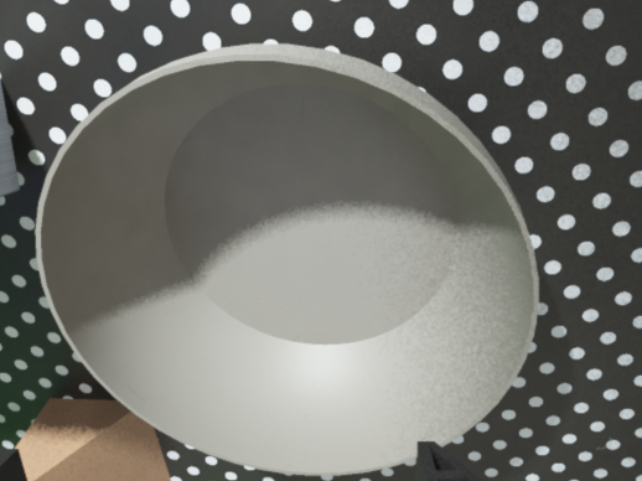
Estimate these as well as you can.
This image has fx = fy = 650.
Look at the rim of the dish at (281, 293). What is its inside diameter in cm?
11.7 cm
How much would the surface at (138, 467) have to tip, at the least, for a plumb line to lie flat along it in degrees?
32°
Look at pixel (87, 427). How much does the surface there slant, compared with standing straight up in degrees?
0°
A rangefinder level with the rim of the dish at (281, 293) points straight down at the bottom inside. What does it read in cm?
3.8 cm
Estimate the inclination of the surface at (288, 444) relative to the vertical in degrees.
8°
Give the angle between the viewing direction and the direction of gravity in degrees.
32°
